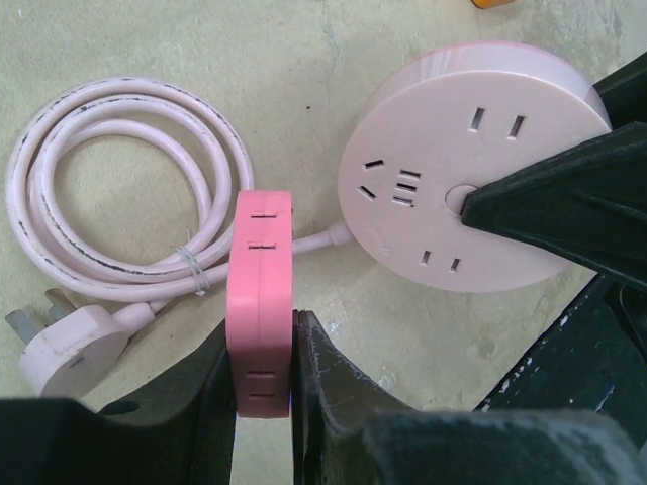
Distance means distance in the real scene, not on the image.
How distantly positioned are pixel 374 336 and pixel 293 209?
8.2 centimetres

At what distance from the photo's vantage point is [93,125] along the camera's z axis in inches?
7.21

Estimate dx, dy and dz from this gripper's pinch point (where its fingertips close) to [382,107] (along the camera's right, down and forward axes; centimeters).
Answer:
(3.8, -7.2, 0.3)

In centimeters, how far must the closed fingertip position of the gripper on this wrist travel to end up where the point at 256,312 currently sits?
4.5

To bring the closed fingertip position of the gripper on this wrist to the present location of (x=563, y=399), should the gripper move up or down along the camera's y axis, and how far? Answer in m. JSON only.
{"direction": "down", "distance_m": 0.079}

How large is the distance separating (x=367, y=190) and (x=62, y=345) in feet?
0.437

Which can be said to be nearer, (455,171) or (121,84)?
(455,171)

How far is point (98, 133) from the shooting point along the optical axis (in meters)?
0.185

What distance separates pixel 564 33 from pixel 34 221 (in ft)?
1.243

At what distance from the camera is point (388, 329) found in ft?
0.802

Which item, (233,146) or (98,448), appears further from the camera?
(233,146)

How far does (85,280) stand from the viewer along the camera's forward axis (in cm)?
17.7

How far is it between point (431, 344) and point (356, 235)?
0.335ft

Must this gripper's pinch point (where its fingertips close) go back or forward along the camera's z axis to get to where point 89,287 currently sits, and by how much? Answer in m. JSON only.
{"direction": "forward", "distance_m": 0.028}

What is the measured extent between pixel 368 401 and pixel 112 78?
18.2 centimetres

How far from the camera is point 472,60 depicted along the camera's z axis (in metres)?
0.141

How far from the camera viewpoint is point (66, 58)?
18.4 centimetres

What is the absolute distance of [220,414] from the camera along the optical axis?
0.298 ft

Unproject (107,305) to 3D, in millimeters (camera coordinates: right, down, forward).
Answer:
(-95, 28, 184)

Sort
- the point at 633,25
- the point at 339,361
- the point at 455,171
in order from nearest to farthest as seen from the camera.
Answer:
the point at 339,361
the point at 455,171
the point at 633,25

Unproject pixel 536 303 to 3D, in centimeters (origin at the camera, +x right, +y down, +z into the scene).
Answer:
(14.2, 4.1, 29.9)

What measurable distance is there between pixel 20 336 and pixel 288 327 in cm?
13.0

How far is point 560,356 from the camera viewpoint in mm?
300

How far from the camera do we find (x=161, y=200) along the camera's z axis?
0.197 m

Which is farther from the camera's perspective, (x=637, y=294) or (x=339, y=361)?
(x=637, y=294)

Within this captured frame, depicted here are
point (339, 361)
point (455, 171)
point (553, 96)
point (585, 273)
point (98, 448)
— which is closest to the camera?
point (98, 448)

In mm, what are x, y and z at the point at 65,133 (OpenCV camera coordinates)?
(-108, -46, 175)
